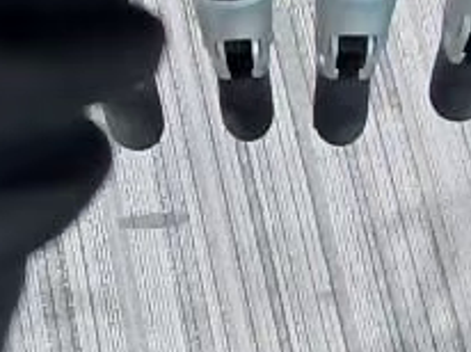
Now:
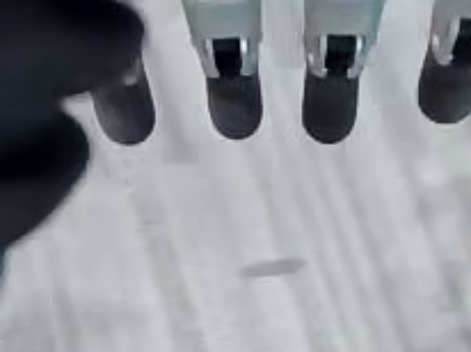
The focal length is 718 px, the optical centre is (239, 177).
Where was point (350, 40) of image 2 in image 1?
on the gripper
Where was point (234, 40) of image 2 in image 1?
on the gripper
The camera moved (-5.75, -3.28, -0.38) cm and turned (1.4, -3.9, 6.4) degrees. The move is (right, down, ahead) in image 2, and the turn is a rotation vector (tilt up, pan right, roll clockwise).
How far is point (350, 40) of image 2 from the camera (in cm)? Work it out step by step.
Match in image 1: it moves with the camera, so can't triangulate
Depth ≈ 18.1 cm
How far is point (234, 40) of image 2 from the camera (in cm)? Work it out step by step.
Match in image 1: it moves with the camera, so can't triangulate
Depth ≈ 17.7 cm
